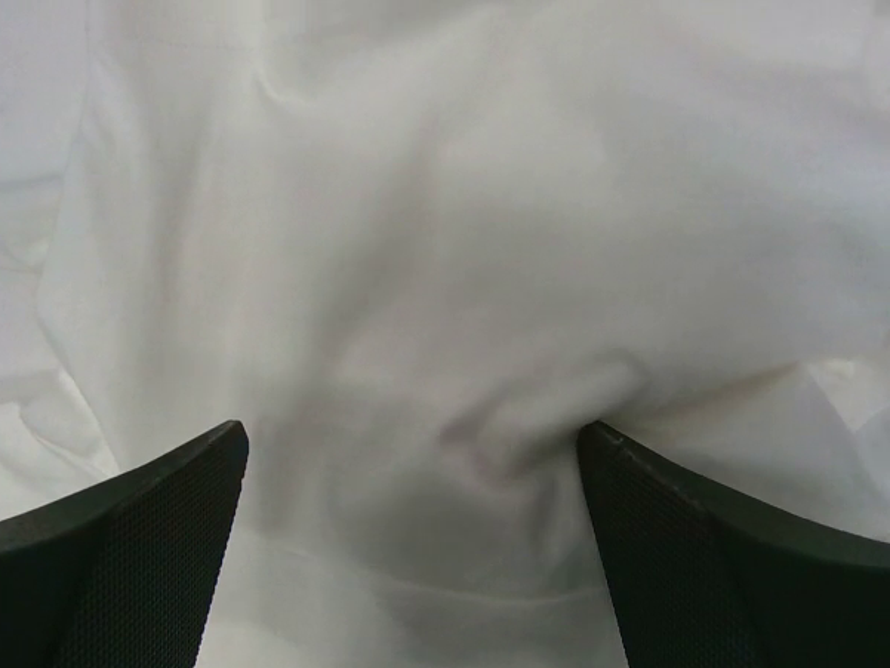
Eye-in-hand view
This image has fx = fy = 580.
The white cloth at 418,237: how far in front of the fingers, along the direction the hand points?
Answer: ~1.7 inches
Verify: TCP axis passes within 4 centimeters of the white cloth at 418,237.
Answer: yep
